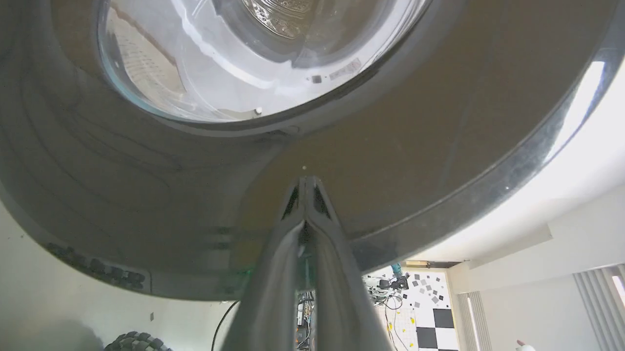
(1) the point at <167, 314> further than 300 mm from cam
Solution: yes
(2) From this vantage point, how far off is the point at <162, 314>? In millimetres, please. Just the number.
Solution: 696
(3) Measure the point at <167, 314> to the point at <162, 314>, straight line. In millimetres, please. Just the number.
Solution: 21
